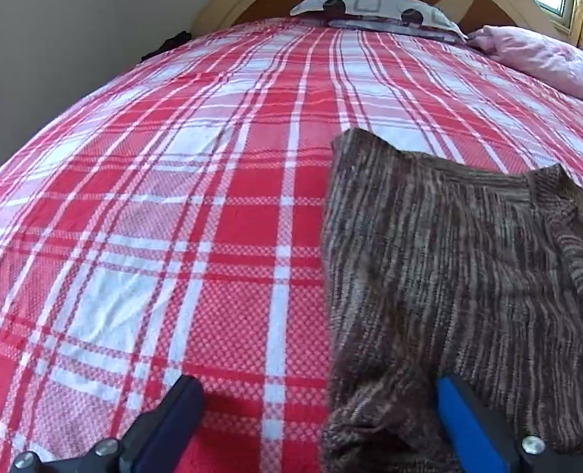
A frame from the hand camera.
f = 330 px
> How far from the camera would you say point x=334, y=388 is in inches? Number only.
3.8
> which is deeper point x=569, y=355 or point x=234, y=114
point x=234, y=114
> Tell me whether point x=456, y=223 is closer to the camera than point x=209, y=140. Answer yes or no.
Yes
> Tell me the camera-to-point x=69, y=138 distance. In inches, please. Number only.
12.0
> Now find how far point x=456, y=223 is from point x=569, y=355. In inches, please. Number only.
3.4
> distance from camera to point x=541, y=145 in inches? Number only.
11.1
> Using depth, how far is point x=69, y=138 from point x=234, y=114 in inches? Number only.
8.0
